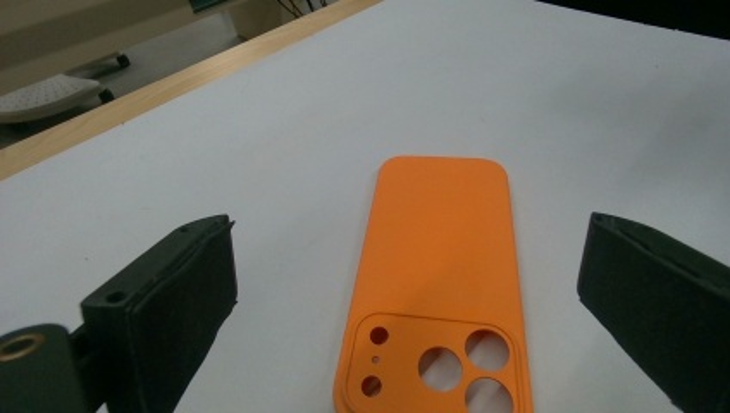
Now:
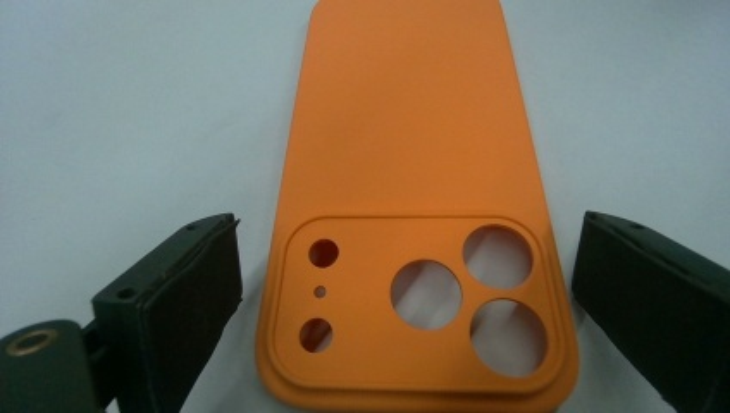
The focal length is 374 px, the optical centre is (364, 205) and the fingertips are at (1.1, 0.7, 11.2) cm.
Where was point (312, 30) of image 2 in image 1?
[381, 177]
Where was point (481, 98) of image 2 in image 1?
[487, 240]
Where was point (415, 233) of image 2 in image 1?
[436, 328]
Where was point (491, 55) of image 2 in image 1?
[497, 209]
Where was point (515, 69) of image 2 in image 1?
[512, 221]
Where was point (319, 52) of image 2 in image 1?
[384, 197]
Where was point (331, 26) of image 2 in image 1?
[393, 179]
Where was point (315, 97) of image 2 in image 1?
[380, 229]
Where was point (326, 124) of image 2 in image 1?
[385, 249]
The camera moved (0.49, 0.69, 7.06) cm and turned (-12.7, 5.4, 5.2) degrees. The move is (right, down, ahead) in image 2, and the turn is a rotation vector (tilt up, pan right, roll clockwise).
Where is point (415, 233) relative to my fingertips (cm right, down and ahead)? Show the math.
Same point in image 1: (436, 328)
Lens distortion: small, but the parallax is too slight for a reliable depth
Depth by eye ~ 10.0 cm
Right of the camera = (x - centre x) * depth / focal length = (415 - 364) * 10.0 / 374 = 1.4 cm
Down from the camera = (y - centre y) * depth / focal length = (233 - 205) * 10.0 / 374 = 0.7 cm
Offset = (right, down, depth) - fingertips = (1.4, 0.7, 10.0) - (1.1, 0.7, 11.2) = (0.3, 0.0, -1.2) cm
Is that point where the fingertips would close? yes
